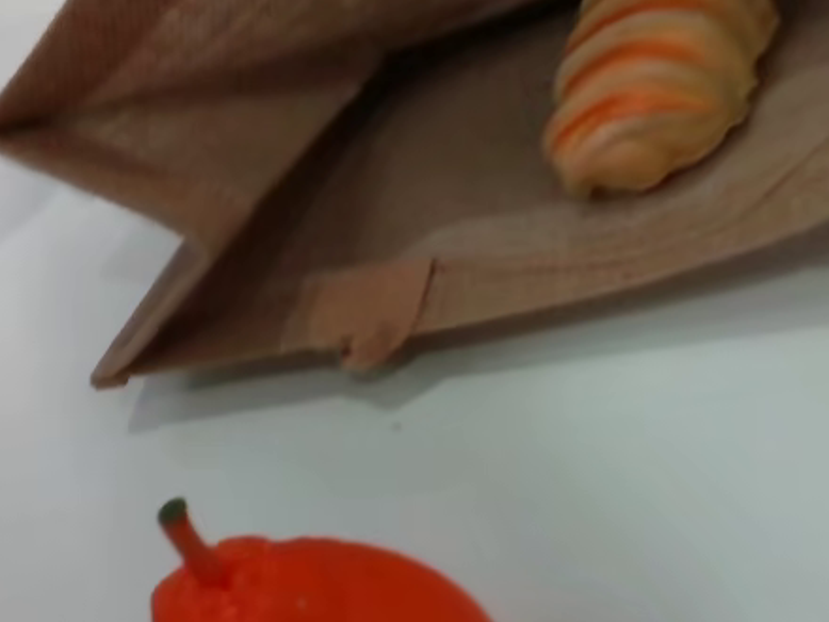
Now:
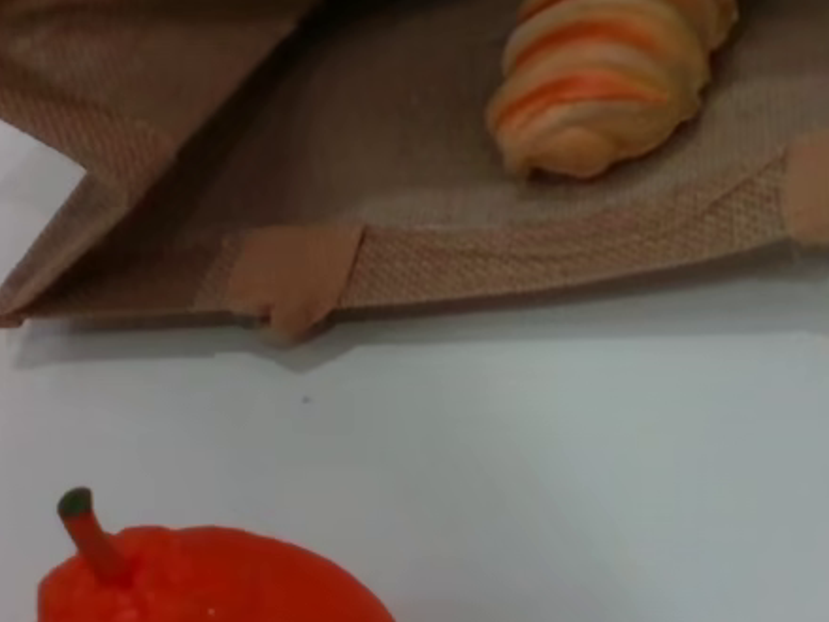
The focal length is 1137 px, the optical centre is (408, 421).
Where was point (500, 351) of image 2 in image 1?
[573, 359]
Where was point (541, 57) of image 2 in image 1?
[587, 78]
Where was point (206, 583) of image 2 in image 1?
[296, 579]
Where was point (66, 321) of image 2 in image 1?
[169, 378]
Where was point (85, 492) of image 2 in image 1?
[181, 503]
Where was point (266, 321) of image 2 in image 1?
[347, 352]
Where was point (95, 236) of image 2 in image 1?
[188, 294]
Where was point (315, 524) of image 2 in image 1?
[408, 538]
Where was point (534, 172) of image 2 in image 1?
[594, 191]
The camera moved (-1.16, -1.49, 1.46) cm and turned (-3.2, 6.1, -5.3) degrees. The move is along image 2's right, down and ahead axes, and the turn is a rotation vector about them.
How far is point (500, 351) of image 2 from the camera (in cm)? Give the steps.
In image 1: (573, 359)
Lens distortion: small
With the camera's turn undone = (573, 359) rotated by (3.2, -6.1, 5.3) degrees = (459, 306)
Disparity in y = 306 - 351 = -45 px
Pixels from centre = 306 - 421 = -115 px
Depth = (focal length * move down - pixels from centre * move ahead) / disparity = (1137 * (-1.49) - (-115) * 1.46) / (-45) = (-1694.13 - (-167.9)) / (-45) = -1526.23 / (-45) = 33.9 cm
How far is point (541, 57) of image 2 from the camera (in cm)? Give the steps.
In image 1: (587, 78)
Lens distortion: small
With the camera's turn undone = (587, 78) rotated by (3.2, -6.1, 5.3) degrees = (501, 25)
Disparity in x = 501 - 541 = -40 px
Pixels from centre = 501 - 408 = 93 px
Depth = (focal length * move right - pixels from centre * move ahead) / disparity = (1137 * (-1.16) - 93 * 1.46) / (-40) = (-1318.92 - 135.78) / (-40) = -1454.7 / (-40) = 36.4 cm
